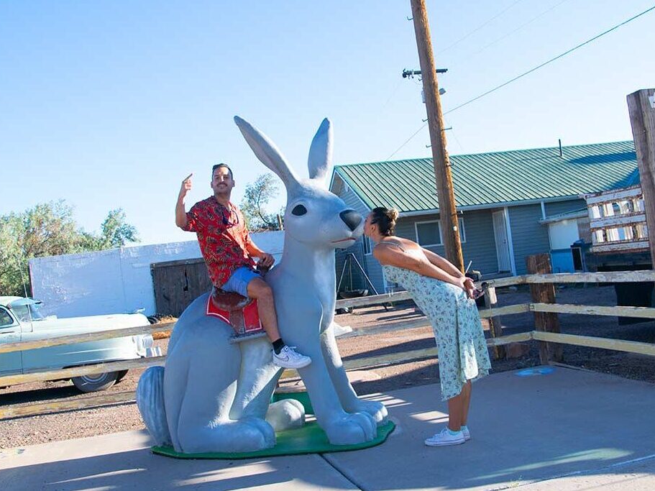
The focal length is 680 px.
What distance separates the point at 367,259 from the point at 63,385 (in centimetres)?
1402

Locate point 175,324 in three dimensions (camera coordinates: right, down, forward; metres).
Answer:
(-1.19, 0.62, 5.39)

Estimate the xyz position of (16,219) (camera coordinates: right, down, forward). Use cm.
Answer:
(-1401, -117, 3148)

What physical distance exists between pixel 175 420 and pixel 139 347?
515 cm

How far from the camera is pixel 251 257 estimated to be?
209 inches

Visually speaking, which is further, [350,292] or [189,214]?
[350,292]

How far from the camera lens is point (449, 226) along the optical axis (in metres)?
9.64

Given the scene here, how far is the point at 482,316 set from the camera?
717cm

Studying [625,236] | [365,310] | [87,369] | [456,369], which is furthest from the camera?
[365,310]

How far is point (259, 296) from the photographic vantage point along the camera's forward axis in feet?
16.0

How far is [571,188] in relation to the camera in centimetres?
2267

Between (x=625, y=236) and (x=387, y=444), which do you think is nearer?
(x=387, y=444)

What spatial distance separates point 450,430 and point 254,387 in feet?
4.71

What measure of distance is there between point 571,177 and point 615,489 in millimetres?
21676

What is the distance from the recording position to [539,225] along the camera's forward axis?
72.9 ft

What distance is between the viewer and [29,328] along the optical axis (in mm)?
9795

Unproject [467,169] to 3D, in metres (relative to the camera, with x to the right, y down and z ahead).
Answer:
(5.08, -2.76, 24.56)

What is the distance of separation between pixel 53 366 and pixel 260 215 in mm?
38242

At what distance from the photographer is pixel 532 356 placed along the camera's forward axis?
28.0 feet

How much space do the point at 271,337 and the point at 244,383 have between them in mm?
422

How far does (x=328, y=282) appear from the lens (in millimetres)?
5153

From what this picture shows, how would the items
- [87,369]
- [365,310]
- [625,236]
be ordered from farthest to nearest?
[365,310] → [625,236] → [87,369]

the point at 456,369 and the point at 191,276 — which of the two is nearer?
the point at 456,369
